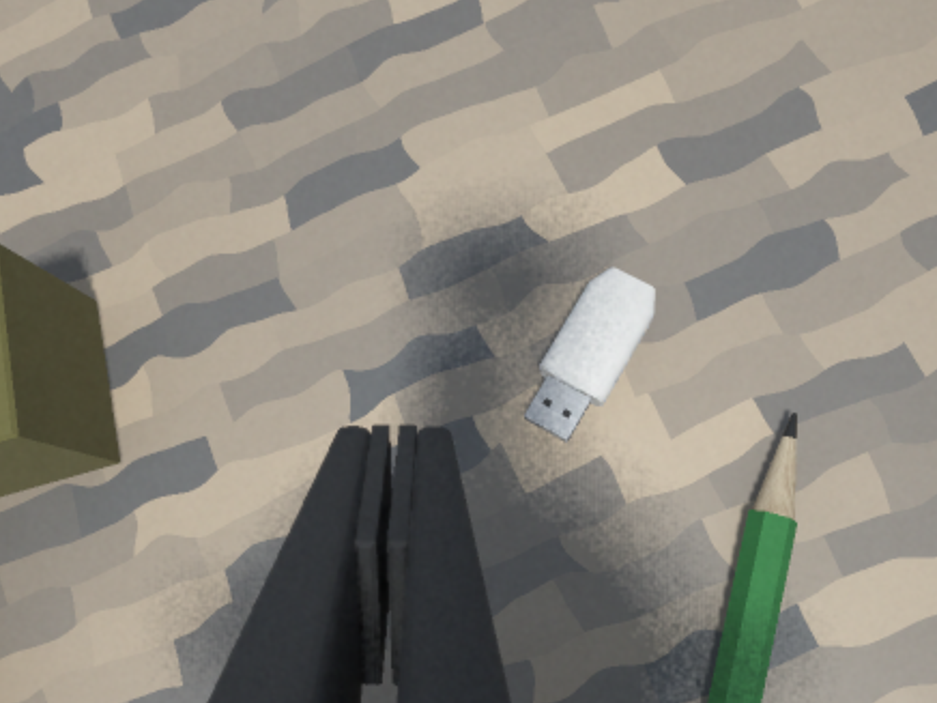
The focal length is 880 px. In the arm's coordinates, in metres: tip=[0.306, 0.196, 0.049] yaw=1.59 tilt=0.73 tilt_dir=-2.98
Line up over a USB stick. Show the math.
USB stick: pixel (592, 351)
Spot straight below the gripper: (490, 538)
Error right in the image ≈ 0.026 m
Error up in the image ≈ 0.044 m
Image right, in the arm's axes = (cos(yaw), sin(yaw)) = (cos(1.59), sin(1.59)) = (-0.019, 1.000)
Image up, in the arm's axes = (-sin(yaw), cos(yaw)) = (-1.000, -0.019)
Move = error right × image right + error up × image up = 0.026 × (-0.019, 1.000) + 0.044 × (-1.000, -0.019) = (-0.044, 0.025) m
Target = tip + move = (0.306, 0.196) + (-0.044, 0.025) = (0.262, 0.221) m
Distance to move = √((-0.044)² + 0.025²) = 0.051 m
Lined up already (within 0.02 m)? 0.051 ≥ 0.02, so no
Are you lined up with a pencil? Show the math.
Pencil: pixel (746, 648)
Spot straight below the gripper: (490, 538)
Error right in the image ≈ 0.056 m
Error up in the image ≈ -0.024 m
Image right, in the arm's axes = (cos(yaw), sin(yaw)) = (cos(1.59), sin(1.59)) = (-0.019, 1.000)
Image up, in the arm's axes = (-sin(yaw), cos(yaw)) = (-1.000, -0.019)
Move = error right × image right + error up × image up = 0.056 × (-0.019, 1.000) + (-0.024) × (-1.000, -0.019) = (0.023, 0.056) m
Target = tip + move = (0.306, 0.196) + (0.023, 0.056) = (0.329, 0.252) m
Distance to move = √(0.023² + 0.056²) = 0.061 m
Lined up (within 0.02 m)? 0.061 ≥ 0.02, so no
